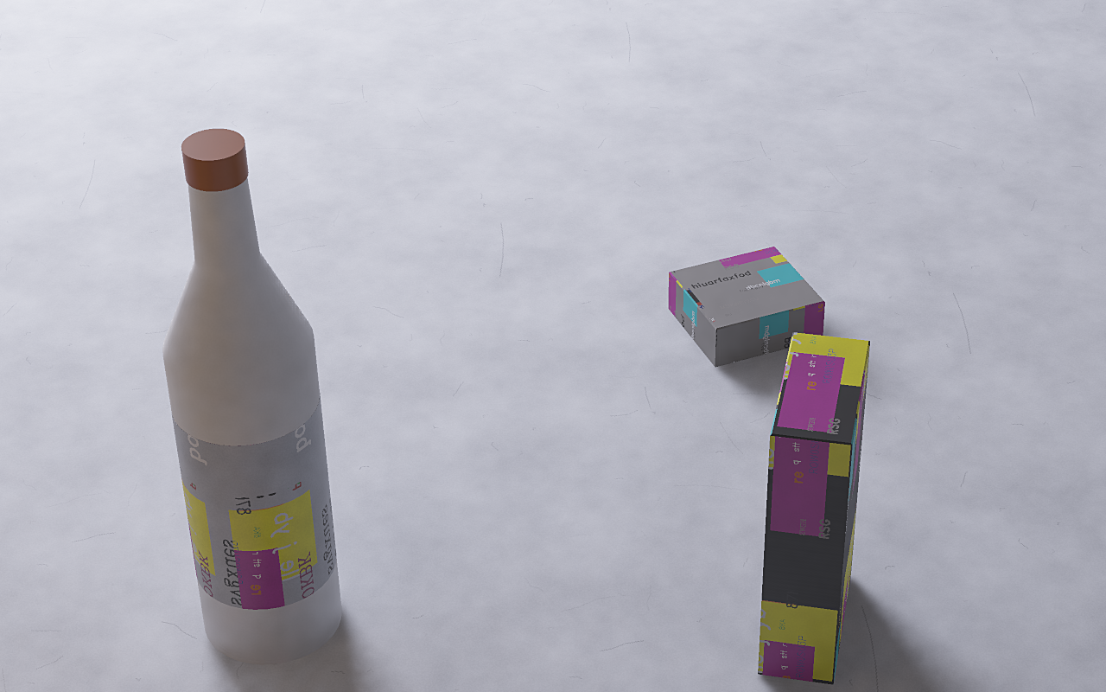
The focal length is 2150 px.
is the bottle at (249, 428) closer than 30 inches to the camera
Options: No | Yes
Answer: No
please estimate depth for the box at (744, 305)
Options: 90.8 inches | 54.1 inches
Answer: 54.1 inches
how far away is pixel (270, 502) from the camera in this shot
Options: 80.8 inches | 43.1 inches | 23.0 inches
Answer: 43.1 inches
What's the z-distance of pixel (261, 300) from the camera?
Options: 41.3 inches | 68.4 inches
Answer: 41.3 inches
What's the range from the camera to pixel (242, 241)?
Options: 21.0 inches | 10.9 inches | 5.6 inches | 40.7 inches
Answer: 40.7 inches
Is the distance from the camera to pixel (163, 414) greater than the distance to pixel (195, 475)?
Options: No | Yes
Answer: Yes
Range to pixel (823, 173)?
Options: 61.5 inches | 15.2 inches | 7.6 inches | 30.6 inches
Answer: 61.5 inches
